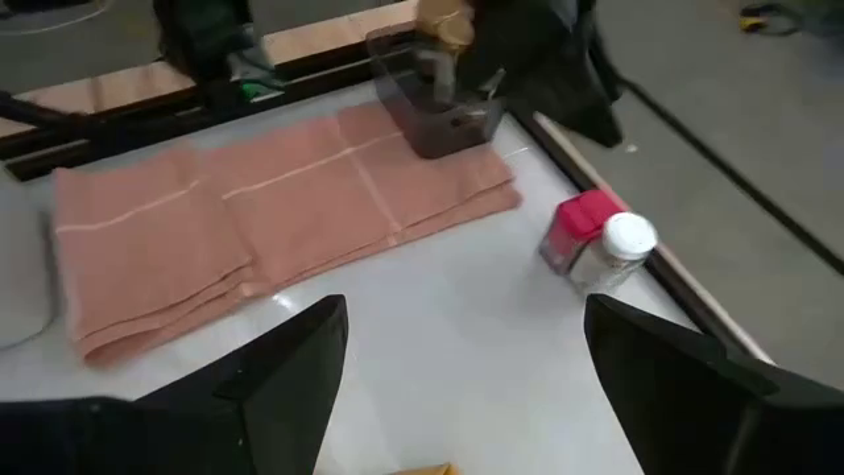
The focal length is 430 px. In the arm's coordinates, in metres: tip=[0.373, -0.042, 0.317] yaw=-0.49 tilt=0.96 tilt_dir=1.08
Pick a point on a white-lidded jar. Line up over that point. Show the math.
White-lidded jar: pixel (613, 255)
Spot straight below the gripper: (437, 469)
Error right in the image ≈ 0.161 m
Error up in the image ≈ 0.168 m
Image right, in the arm's axes = (cos(yaw), sin(yaw)) = (cos(-0.49), sin(-0.49)) = (0.882, -0.471)
Image up, in the arm's axes = (-sin(yaw), cos(yaw)) = (0.471, 0.882)
Move = error right × image right + error up × image up = 0.161 × (0.882, -0.471) + 0.168 × (0.471, 0.882) = (0.221, 0.072) m
Target = tip + move = (0.373, -0.042) + (0.221, 0.072) = (0.594, 0.030) m
Distance to move = √(0.221² + 0.072²) = 0.232 m
Lined up already (within 0.02 m)? 0.232 ≥ 0.02, so no
